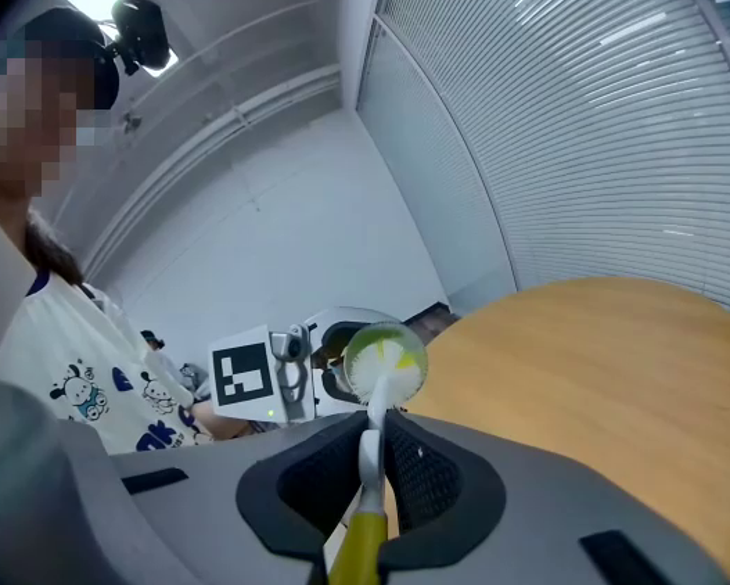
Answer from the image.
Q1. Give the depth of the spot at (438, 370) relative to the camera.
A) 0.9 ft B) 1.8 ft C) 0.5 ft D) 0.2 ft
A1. B) 1.8 ft

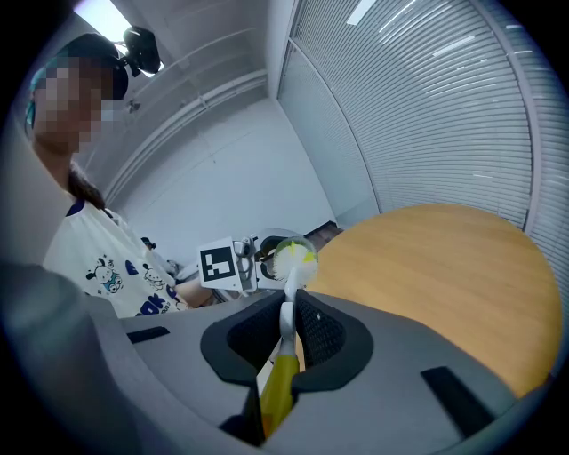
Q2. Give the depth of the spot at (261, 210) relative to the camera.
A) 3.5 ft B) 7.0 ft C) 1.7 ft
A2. B) 7.0 ft

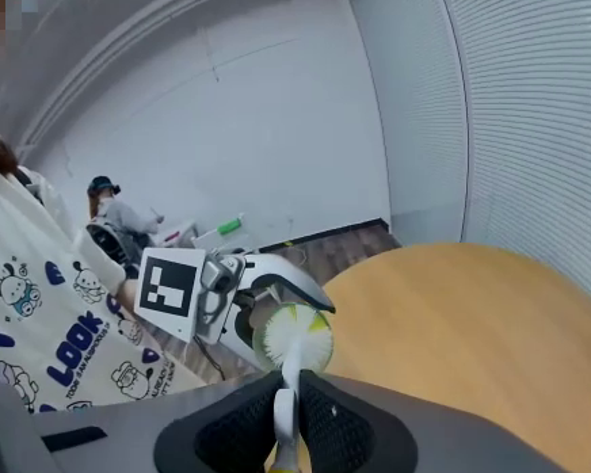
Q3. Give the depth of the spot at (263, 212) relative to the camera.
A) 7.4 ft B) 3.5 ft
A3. A) 7.4 ft

